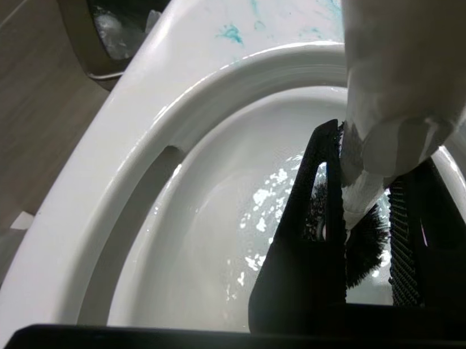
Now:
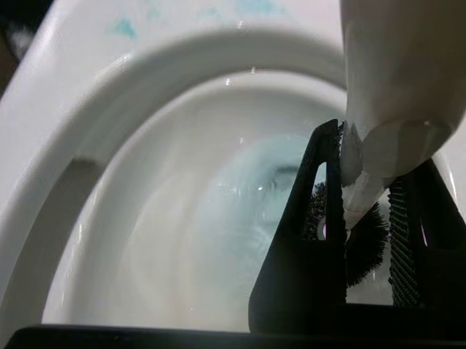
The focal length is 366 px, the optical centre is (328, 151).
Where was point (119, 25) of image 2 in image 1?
[227, 31]
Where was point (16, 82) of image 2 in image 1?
[129, 71]
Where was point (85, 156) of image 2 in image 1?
[175, 145]
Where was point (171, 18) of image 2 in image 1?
[276, 31]
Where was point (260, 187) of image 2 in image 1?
hidden
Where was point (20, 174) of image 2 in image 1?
[126, 156]
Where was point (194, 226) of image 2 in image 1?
[248, 220]
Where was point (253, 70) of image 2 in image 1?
[334, 86]
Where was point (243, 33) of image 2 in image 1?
[339, 54]
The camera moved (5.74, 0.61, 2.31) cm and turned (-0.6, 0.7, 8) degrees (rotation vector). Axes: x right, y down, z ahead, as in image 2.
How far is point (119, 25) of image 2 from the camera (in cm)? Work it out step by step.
Same point in image 1: (227, 31)
Lens distortion: small
Corrected for the turn = (227, 31) rotated by (0.6, -0.7, -8) degrees = (206, 42)
Parallax in x = 206 − 119 = 87 px
Pixels from centre = 206 − 328 = -122 px
Depth = (focal length × move right − pixels from centre × move ahead) / parallax = (366 × 5.74 − (-122) × 2.31) / 87 = (2100.84 − (-281.82)) / 87 = 2382.66 / 87 = 27.4 cm
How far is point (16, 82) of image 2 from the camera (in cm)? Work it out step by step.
Same point in image 1: (129, 71)
Lens distortion: small
Corrected for the turn = (129, 71) rotated by (0.6, -0.7, -8) degrees = (113, 95)
Parallax in x = 113 − 16 = 97 px
Pixels from centre = 113 − 328 = -215 px
Depth = (focal length × move right − pixels from centre × move ahead) / parallax = (366 × 5.74 − (-215) × 2.31) / 97 = (2100.84 − (-496.65)) / 97 = 2597.49 / 97 = 26.8 cm
